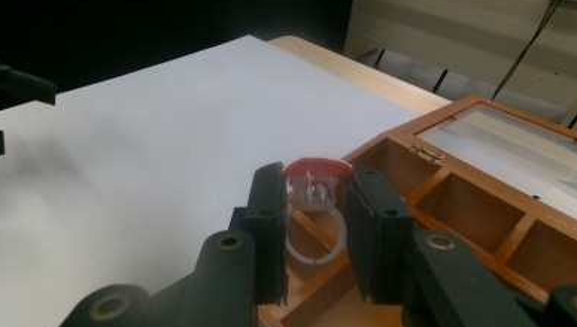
Relative to the camera, the wooden compartment box located at 448,193 sits at a depth of 27 centimeters.
In camera coordinates, the surface at 8,112 has a depth of 42 centimeters.
The depth of the surface at 207,130 is 39 centimeters.
Along the camera's viewing axis, the surface at 115,154 is 36 centimeters out.
Along the camera's viewing axis, the surface at 556,21 is 112 centimeters out.
From the camera's viewpoint, the farther of the surface at 313,245 and the surface at 266,58 is the surface at 266,58.
The camera is separated from the surface at 544,27 by 114 centimeters.
